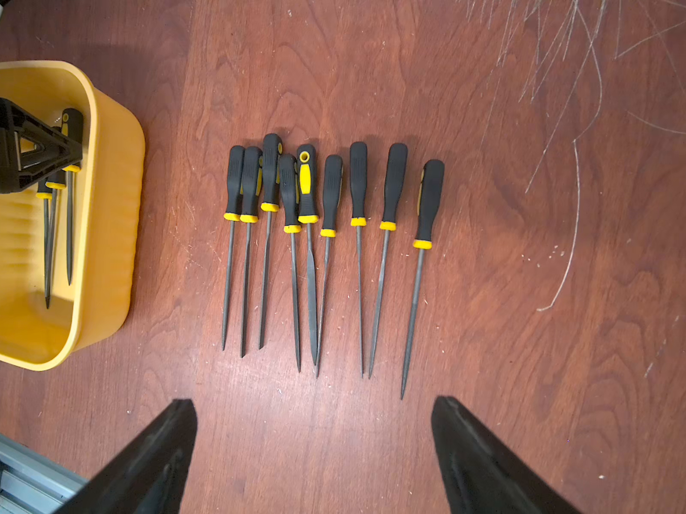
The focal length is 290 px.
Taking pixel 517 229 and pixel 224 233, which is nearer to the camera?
pixel 517 229

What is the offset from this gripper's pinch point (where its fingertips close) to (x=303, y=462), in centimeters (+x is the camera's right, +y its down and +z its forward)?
(-2.7, 11.8, 15.7)

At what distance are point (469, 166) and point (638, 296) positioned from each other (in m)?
0.138

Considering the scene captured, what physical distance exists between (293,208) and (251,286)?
7.8 cm

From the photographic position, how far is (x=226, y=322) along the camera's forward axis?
258mm

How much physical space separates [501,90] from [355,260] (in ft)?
0.523

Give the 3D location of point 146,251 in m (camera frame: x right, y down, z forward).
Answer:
(-0.198, -0.005, 0.271)

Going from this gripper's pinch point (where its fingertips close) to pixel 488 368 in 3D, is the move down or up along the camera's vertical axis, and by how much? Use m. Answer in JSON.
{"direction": "down", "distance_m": 0.028}

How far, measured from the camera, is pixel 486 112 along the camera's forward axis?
0.737 ft

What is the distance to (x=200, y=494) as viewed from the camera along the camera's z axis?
269 mm

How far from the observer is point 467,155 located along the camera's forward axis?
0.227 metres

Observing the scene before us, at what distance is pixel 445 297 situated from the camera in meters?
0.232

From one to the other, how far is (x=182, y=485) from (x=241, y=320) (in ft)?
0.594

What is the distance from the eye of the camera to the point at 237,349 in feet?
0.849

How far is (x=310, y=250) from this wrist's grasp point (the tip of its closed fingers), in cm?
15.6

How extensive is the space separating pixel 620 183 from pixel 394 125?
157 millimetres

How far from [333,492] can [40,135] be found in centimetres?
38.6

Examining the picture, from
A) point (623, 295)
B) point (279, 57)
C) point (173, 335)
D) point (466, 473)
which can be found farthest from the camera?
point (173, 335)

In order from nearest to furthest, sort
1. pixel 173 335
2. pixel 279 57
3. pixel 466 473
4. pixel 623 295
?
pixel 466 473 → pixel 623 295 → pixel 279 57 → pixel 173 335

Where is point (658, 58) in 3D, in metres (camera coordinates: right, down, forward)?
(0.206, -0.122, 0.210)

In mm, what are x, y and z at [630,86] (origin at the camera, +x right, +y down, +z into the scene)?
(192, -107, 213)

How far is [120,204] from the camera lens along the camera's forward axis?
245 millimetres

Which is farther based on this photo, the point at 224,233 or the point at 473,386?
the point at 224,233

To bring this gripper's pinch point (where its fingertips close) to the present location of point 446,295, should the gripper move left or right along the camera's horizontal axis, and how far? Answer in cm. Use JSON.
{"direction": "right", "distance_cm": 8.7}

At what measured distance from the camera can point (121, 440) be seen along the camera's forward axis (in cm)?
28.4

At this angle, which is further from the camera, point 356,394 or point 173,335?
point 173,335

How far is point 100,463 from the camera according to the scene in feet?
0.950
